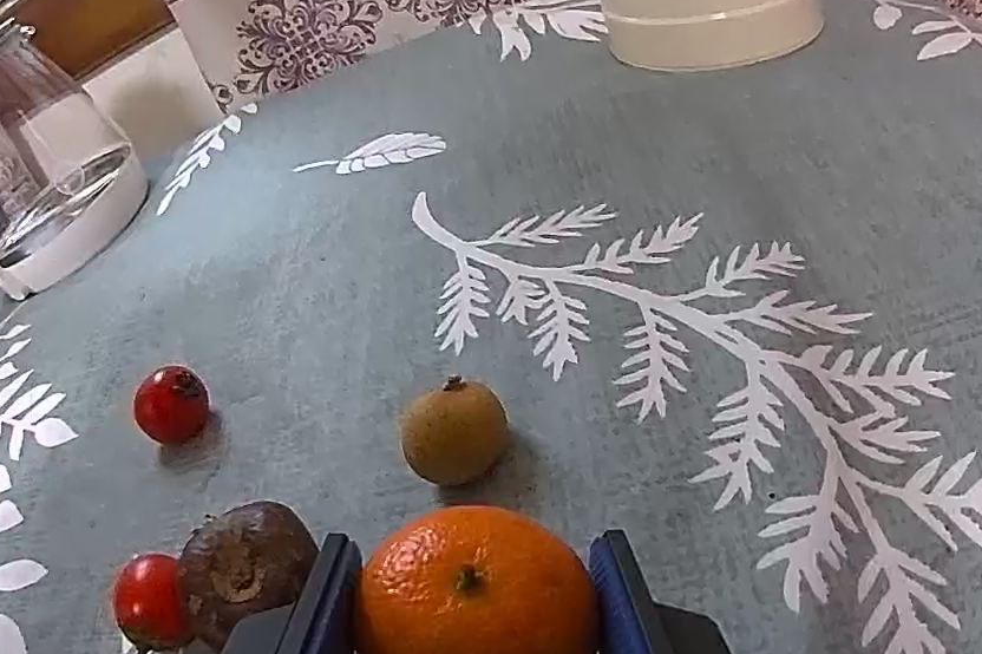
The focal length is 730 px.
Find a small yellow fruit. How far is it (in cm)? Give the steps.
Position in the image: (452, 432)
Opposite edges: (406, 461), (502, 406)
Span in the image = √((502 − 406)² + (461 − 406)²) = 111 px
True span ≈ 2.9 cm
Depth = focal length × true span / span in the image = 730 × 2.9 / 111 = 19.1 cm
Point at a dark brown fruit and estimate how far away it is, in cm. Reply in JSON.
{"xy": [248, 560], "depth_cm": 17.4}
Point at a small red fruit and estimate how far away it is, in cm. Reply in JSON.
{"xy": [170, 400], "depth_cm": 25.2}
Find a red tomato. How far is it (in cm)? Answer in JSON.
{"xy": [150, 613], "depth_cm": 17.6}
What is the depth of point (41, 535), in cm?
25.2
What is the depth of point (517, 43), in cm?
45.3
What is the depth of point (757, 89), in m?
0.297
